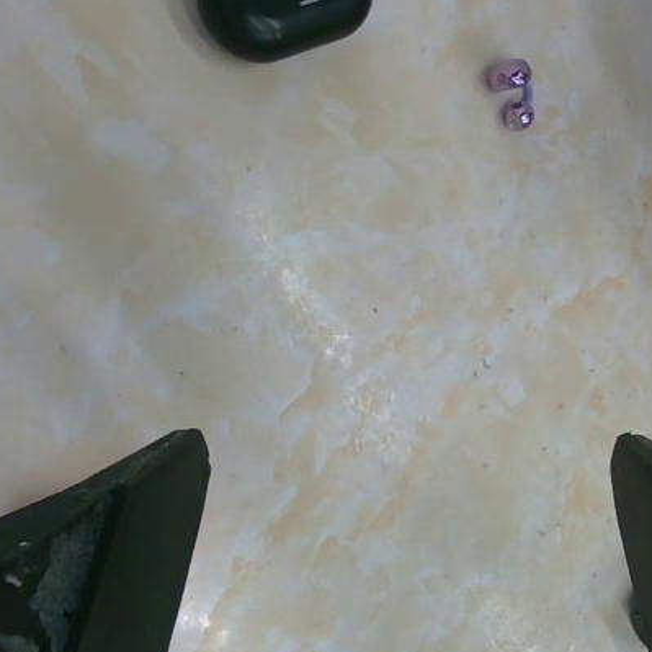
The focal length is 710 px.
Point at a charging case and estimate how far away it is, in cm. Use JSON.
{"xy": [273, 12], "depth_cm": 23.6}
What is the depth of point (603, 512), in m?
0.36
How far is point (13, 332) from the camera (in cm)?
22.0
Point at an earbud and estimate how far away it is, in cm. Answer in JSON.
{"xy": [510, 72], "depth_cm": 30.2}
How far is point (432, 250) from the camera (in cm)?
30.1
